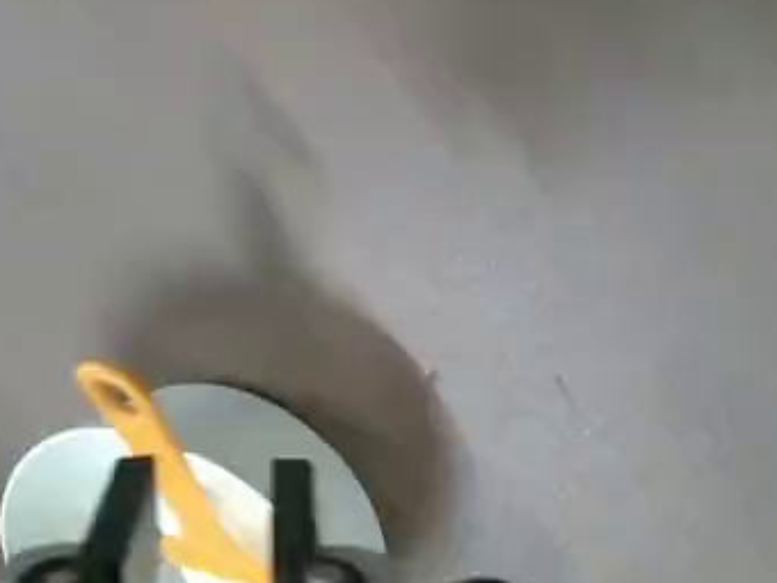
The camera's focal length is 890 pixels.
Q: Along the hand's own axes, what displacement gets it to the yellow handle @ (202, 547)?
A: 0.8cm left, 4.6cm down, 6.8cm forward.
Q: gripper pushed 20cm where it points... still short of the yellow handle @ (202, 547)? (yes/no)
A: No.
